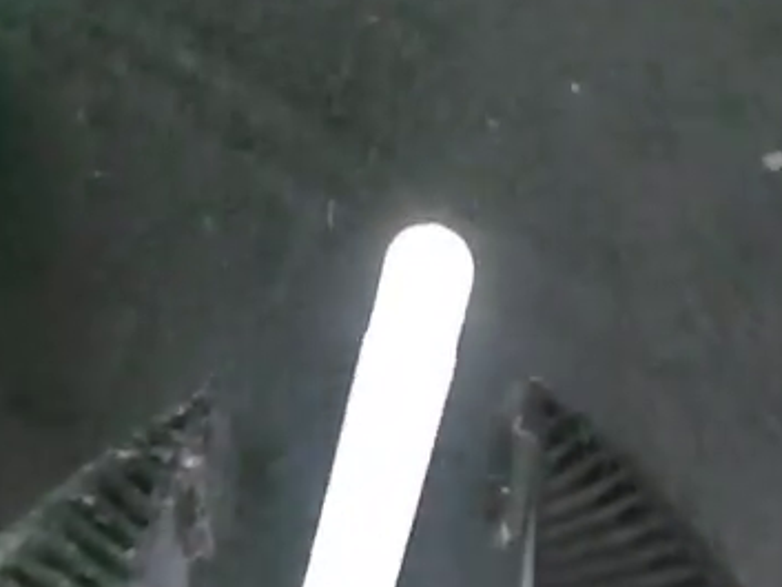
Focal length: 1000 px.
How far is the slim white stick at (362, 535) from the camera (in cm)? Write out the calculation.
Physical span ≈ 1.3 cm
Opposite edges: (317, 524), (405, 546)
Span in pixels = √((405 − 317)² + (546 − 524)²) = 91 px
Depth = focal length × physical span ÷ span in pixels = 1000 × 1.3 ÷ 91 = 14.3 cm
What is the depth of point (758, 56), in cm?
12.3
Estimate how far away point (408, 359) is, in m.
0.135
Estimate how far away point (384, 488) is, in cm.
14.1
